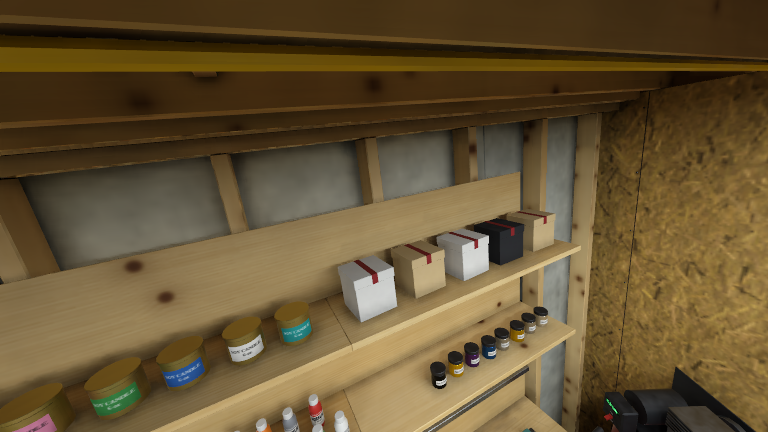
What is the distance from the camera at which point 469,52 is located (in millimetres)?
310

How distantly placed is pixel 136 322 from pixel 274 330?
299mm

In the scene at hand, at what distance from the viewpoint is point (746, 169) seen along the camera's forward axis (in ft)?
3.391

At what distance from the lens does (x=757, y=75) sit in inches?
38.10

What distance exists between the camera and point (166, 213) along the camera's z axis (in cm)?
69.6

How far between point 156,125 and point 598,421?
271.8cm

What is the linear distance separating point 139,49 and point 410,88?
21.86 inches

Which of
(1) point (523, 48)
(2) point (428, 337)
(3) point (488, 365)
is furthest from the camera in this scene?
(2) point (428, 337)

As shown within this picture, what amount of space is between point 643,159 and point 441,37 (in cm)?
156.4

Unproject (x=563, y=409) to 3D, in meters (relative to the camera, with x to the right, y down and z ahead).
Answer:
(1.189, 1.281, 1.793)

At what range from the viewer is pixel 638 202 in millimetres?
1349

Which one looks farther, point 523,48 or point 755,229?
point 755,229

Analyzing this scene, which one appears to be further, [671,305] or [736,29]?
[671,305]

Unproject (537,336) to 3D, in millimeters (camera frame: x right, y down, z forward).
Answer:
(575, 451, 1014)

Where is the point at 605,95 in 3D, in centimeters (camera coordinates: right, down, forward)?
(93.5, -50.9, 114.3)

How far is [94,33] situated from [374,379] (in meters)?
1.011

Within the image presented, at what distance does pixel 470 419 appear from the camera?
1.204 metres

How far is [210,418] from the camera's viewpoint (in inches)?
28.59

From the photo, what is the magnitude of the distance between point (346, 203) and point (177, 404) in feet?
2.027

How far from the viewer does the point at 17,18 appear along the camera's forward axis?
0.157m

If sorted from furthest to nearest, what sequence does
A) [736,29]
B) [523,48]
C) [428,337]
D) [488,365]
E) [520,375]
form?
1. [520,375]
2. [428,337]
3. [488,365]
4. [736,29]
5. [523,48]

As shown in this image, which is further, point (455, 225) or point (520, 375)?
point (520, 375)

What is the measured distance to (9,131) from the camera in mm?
444
